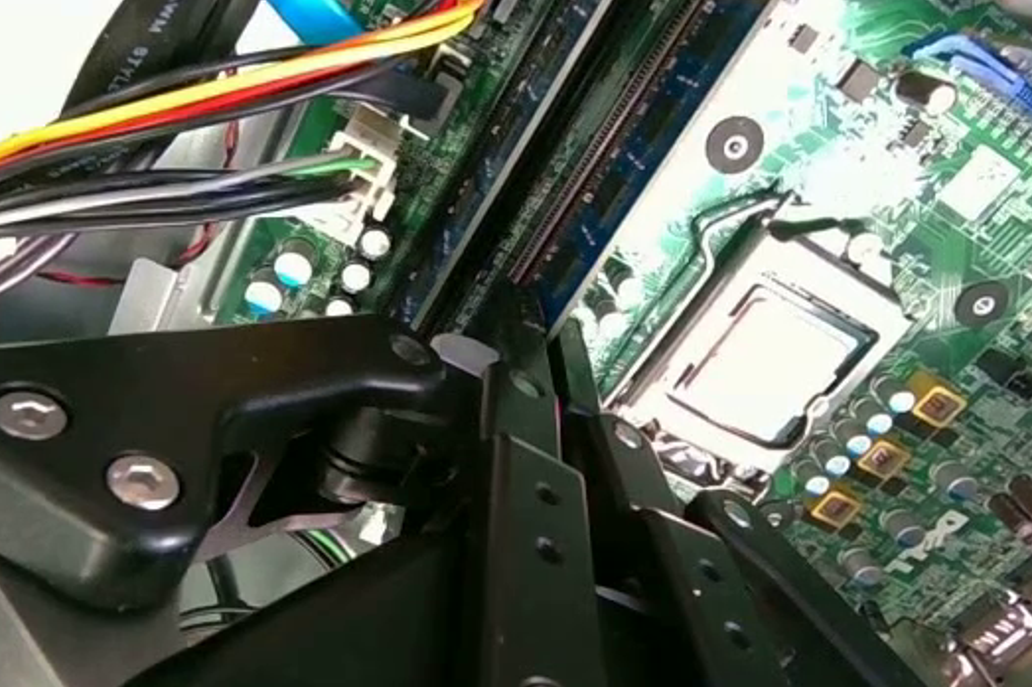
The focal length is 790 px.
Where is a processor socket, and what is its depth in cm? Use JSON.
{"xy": [790, 326], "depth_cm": 17.7}
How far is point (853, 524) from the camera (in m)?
0.216
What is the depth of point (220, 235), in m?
0.178
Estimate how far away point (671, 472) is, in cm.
20.1
